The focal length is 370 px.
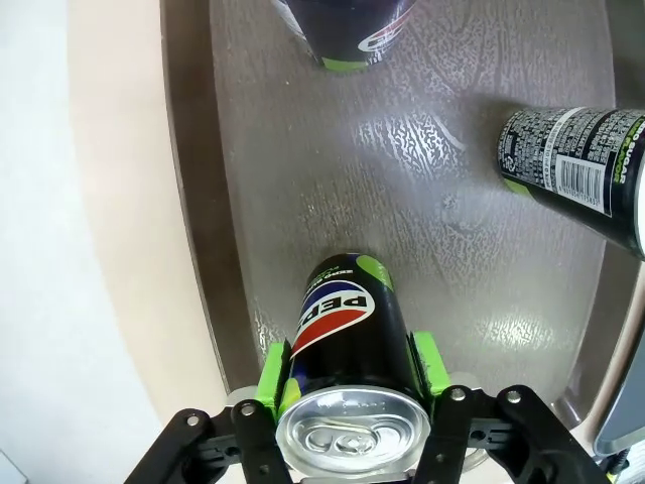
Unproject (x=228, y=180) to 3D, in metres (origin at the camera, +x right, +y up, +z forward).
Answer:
(-0.049, 0.039, 0.201)

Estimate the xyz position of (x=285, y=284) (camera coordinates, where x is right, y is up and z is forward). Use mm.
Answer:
(-18, -21, 223)

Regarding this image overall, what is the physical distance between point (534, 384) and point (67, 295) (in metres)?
0.391

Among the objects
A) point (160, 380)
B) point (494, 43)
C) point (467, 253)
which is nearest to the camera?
point (494, 43)

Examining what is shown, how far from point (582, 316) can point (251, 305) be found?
0.851 feet

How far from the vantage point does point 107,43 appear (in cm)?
17.1

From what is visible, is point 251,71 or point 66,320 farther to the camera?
point 66,320

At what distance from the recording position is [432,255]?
216 mm

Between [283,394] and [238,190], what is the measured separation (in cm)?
12.5

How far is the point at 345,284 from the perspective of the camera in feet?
0.462

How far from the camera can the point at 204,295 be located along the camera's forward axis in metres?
0.227

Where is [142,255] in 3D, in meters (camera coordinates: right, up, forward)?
(-0.114, -0.004, 0.223)

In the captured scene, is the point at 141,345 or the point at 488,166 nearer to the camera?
the point at 488,166

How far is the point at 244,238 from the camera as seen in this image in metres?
0.213

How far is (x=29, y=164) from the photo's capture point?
7.89 inches

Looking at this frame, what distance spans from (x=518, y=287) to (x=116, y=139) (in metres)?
0.278

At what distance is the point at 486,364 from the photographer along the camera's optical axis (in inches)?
9.72

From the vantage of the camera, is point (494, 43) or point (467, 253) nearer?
point (494, 43)

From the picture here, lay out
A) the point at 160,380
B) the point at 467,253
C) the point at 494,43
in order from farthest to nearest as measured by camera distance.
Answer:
the point at 160,380, the point at 467,253, the point at 494,43

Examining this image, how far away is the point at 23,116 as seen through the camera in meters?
0.187

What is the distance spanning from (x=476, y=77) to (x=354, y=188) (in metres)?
0.098

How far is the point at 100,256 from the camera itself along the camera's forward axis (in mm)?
225

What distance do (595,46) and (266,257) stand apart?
26.6 centimetres
